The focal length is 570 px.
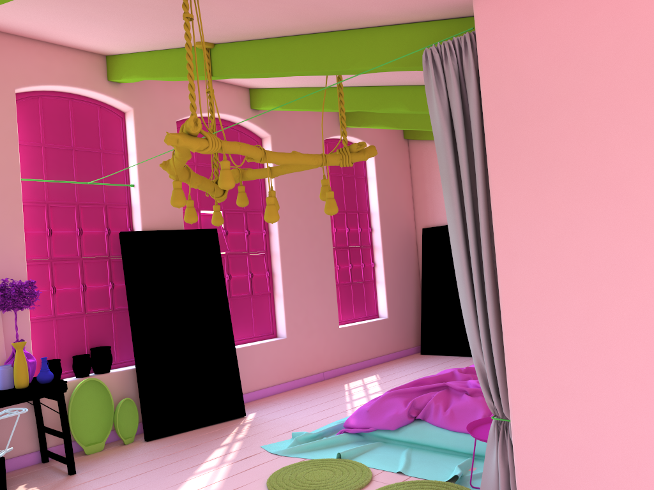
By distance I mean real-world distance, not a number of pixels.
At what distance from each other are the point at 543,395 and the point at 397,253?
7.19 metres

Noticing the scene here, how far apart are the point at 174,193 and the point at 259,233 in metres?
4.26

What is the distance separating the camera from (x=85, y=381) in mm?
5518

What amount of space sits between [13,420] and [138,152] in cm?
302

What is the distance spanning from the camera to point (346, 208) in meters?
9.27

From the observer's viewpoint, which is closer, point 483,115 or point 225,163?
point 483,115

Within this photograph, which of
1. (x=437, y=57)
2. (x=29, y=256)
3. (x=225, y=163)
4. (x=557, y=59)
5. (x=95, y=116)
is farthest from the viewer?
(x=95, y=116)

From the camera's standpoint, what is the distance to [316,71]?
160 inches

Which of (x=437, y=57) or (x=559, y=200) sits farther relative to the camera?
(x=437, y=57)

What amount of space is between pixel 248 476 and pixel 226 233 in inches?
141

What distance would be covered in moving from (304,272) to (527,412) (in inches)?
220

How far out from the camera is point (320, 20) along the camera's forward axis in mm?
3677

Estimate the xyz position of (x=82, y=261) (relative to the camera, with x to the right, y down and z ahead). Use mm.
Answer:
(-2607, 104, 6030)

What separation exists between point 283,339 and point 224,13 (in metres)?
4.86

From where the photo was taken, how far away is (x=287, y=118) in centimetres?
813

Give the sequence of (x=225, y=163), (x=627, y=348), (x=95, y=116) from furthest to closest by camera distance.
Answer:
(x=95, y=116), (x=225, y=163), (x=627, y=348)

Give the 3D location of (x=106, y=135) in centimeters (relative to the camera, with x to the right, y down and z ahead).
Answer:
(-247, -130, 635)

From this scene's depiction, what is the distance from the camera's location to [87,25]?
4663 mm

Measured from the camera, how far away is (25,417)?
5312mm

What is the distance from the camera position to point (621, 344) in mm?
2432

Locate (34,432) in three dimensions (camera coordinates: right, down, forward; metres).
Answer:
(-2.76, 1.72, 5.36)

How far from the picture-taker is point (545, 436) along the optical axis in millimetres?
2670

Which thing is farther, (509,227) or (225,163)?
(225,163)
